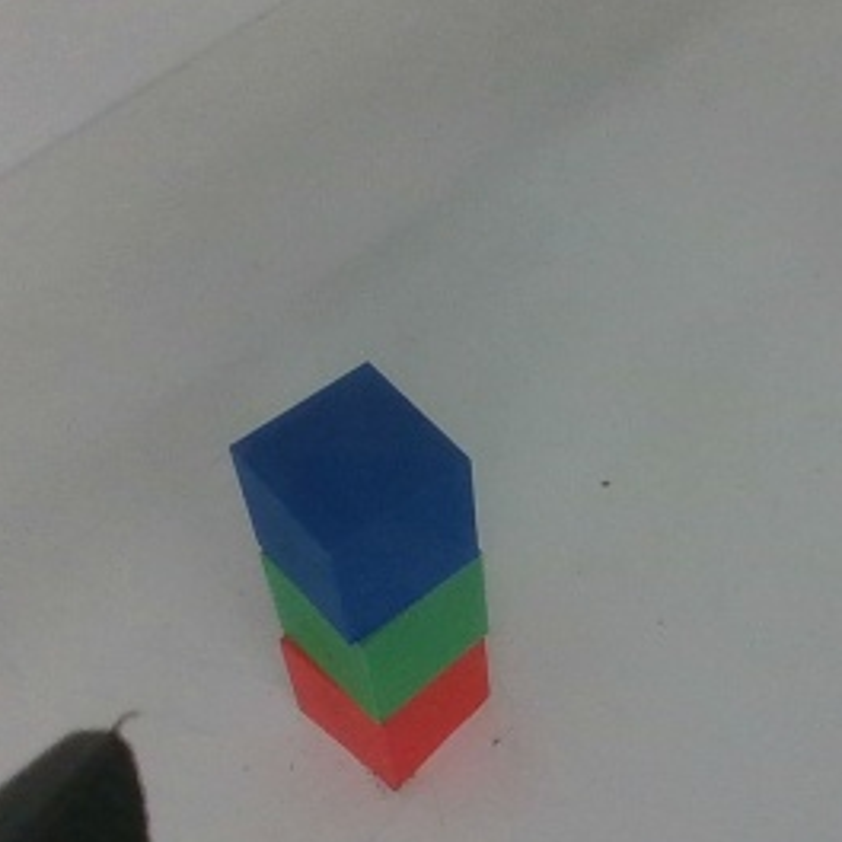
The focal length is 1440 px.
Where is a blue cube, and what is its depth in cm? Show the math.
Position in the image: (358, 483)
Edges: (297, 407), (427, 592)
Size in pixels = sqrt((427 - 297)^2 + (592 - 407)^2) = 226 px
Real size: about 6.9 cm
Depth = focal length * real size / size in pixels = 1440 * 6.9 / 226 = 44.0 cm
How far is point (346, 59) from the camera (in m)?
0.750
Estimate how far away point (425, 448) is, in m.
0.424
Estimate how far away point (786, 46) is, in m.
0.741
